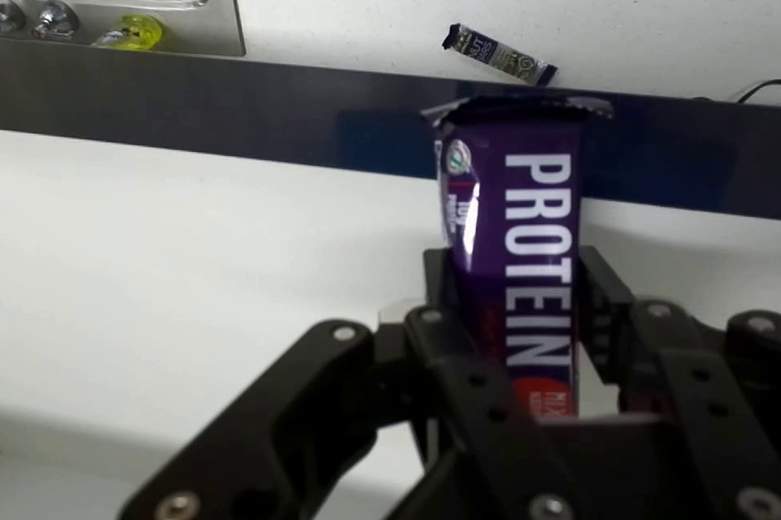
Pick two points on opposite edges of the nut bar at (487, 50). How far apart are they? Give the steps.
Real size ≈ 16.3 cm
Endpoints: (447, 34), (551, 78)
Apparent size = sqrt((551 - 447)^2 + (78 - 34)^2) = 113 px
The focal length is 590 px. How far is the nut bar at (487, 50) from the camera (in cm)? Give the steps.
Depth = focal length * real size / apparent size = 590 * 16.3 / 113 = 85.1 cm
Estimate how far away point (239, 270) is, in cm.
25.0
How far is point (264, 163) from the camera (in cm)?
20.8
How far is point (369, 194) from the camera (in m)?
0.207
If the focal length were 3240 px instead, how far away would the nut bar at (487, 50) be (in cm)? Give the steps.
Depth = focal length * real size / apparent size = 3240 * 16.3 / 113 = 467.4 cm
